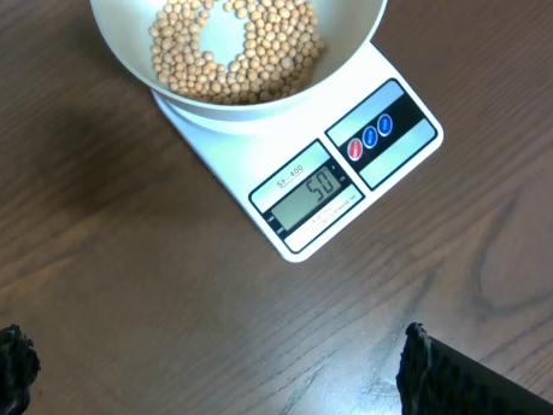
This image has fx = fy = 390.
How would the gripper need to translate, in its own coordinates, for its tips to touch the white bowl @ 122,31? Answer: Left 0.060 metres, up 0.069 metres and forward 0.195 metres.
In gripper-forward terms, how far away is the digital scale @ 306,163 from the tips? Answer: 0.203 metres.
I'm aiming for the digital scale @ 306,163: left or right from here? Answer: Right.
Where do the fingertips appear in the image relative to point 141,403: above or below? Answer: Above.
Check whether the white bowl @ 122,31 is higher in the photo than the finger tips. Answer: Yes.
